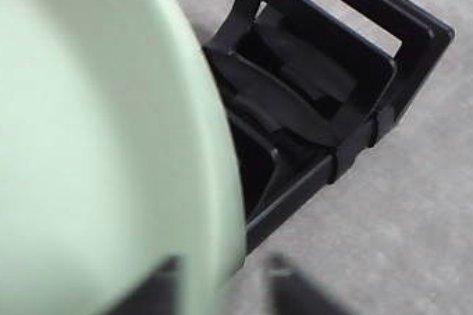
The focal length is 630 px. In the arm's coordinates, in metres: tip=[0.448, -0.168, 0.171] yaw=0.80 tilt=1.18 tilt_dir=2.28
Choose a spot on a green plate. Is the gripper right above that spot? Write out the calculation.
Green plate: at (2, 135)
Where the gripper would land: (224, 275)
Gap right in the picture ≈ -0.061 m
Gap up in the picture ≈ 0.061 m
Picture right, in the arm's axes = (cos(yaw), sin(yaw)) = (cos(0.80), sin(0.80)) = (0.697, 0.717)
Picture up, in the arm's axes = (-sin(yaw), cos(yaw)) = (-0.717, 0.697)
Move = gap right × picture right + gap up × picture up = -0.061 × (0.697, 0.717) + 0.061 × (-0.717, 0.697) = (-0.086, -0.001) m
New position = tip + move = (0.448, -0.168) + (-0.086, -0.001) = (0.362, -0.169) m
Length of the move = √((-0.086)² + (-0.001)²) = 0.086 m
Lined up (within 0.02 m)? 0.086 ≥ 0.02, so no
